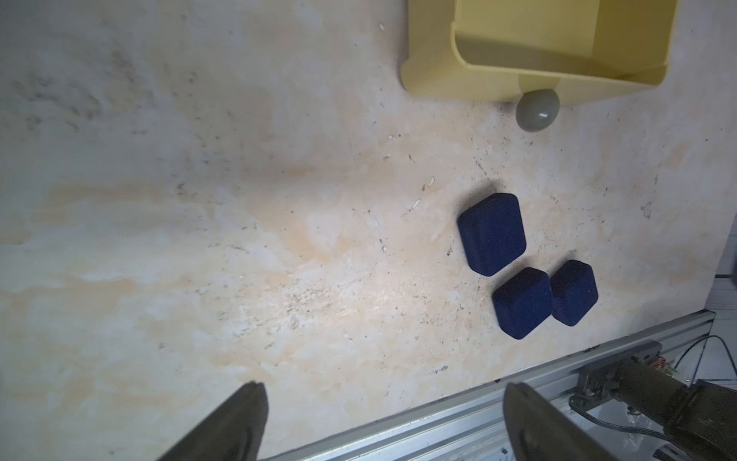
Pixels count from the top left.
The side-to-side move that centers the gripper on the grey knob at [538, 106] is 12 centimeters to the right.
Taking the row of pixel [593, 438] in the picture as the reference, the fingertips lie above it.
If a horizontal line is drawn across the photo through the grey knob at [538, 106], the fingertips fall below it.
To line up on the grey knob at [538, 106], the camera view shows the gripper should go up.
